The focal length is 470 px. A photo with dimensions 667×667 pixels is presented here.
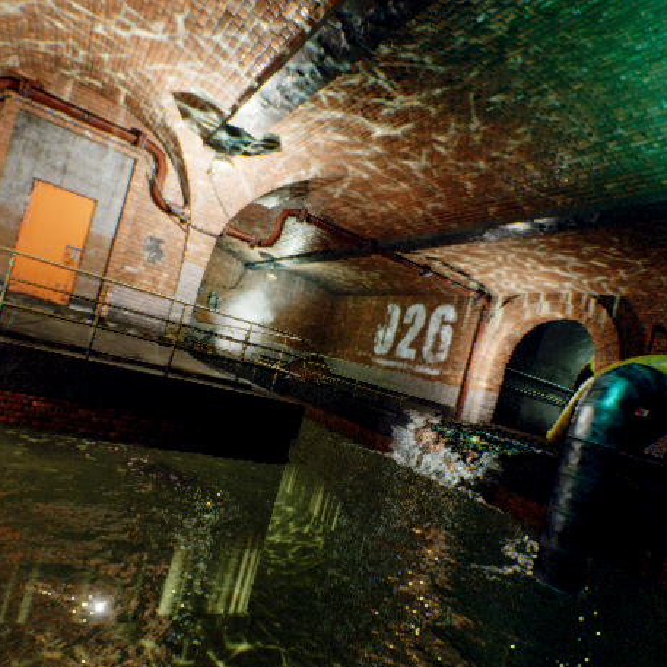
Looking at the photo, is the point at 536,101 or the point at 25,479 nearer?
the point at 536,101

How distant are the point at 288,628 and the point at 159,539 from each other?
13.3 feet

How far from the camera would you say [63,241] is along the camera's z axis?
891 cm

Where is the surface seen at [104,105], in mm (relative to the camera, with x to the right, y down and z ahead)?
(-4423, -4353, 9207)

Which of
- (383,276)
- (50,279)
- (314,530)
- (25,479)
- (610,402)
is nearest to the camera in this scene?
(610,402)

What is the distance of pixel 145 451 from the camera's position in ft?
25.6

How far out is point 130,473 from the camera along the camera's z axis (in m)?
7.69

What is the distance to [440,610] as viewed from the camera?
1104cm

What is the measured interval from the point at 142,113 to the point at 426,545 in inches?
466

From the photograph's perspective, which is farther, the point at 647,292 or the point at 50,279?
the point at 647,292

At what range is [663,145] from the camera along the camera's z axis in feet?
19.9

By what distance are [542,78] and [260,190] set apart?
5.86m

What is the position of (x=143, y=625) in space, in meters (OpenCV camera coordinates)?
(-3.30, 5.09, 7.75)

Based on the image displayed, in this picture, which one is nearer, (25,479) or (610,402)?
(610,402)

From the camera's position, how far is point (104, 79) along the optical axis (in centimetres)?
849

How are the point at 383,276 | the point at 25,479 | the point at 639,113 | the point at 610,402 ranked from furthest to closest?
the point at 383,276 > the point at 25,479 > the point at 610,402 > the point at 639,113

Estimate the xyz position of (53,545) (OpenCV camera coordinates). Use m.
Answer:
(-4.47, 3.39, 7.15)

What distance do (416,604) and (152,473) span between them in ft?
24.8

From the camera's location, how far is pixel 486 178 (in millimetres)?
8197

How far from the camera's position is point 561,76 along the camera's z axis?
5.61 metres

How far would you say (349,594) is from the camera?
12.0 m

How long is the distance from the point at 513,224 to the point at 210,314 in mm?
14673

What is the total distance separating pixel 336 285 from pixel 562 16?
1713 centimetres
